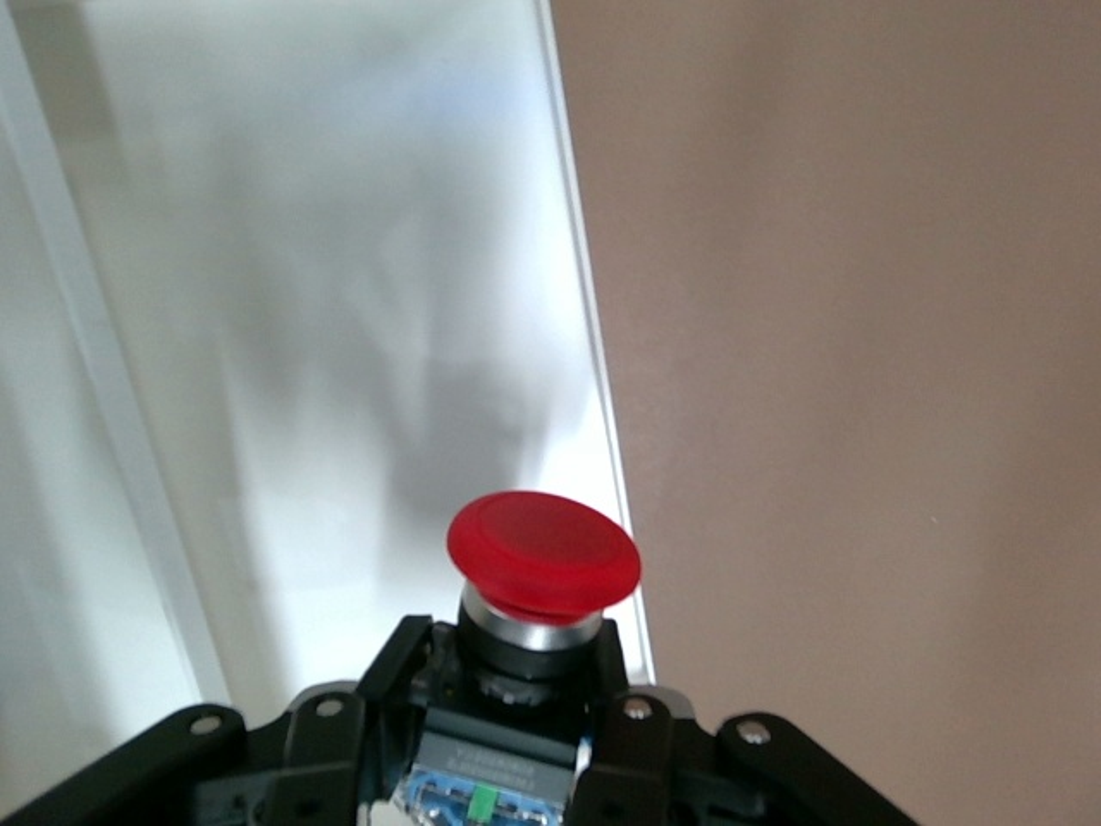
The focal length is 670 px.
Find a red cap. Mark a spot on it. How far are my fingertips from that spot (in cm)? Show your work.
Where the fingertips would meet: pixel (511, 658), depth ≈ 16.4 cm
Red cap: pixel (544, 558), depth ≈ 12.7 cm
Forward = object depth - fingertip depth = 12.7 - 16.4 = -3.7 cm
Right of the fingertips ≈ 0.9 cm
Down from the fingertips ≈ -3.3 cm
Distance = sqrt(forward^2 + right^2 + down^2) = sqrt((-3.7)^2 + 0.9^2 + (-3.3)^2) = 5.0 cm
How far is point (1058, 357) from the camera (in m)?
0.388
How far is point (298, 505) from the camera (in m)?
0.222
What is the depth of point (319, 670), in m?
0.235
